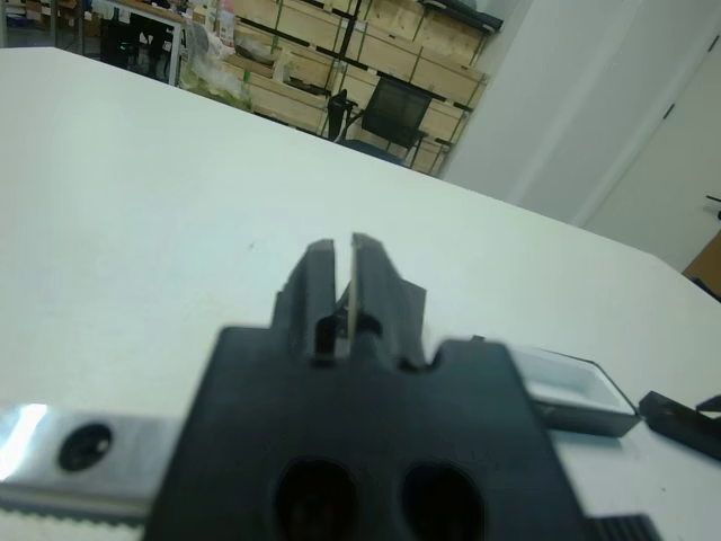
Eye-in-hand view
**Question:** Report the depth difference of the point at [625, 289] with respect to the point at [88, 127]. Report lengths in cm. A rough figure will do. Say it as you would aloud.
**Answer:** Seventeen centimetres.

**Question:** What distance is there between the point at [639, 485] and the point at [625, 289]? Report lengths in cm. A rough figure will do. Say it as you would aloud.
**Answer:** Forty-four centimetres.

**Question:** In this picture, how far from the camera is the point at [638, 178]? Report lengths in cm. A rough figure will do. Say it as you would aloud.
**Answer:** Two hundred ninety centimetres.

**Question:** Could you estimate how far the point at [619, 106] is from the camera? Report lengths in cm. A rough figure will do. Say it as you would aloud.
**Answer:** Two hundred eighty centimetres.

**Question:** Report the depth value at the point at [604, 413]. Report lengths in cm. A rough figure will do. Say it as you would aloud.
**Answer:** Twenty-one centimetres.

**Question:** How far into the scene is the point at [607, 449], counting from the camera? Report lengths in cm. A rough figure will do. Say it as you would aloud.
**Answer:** Twenty-one centimetres.

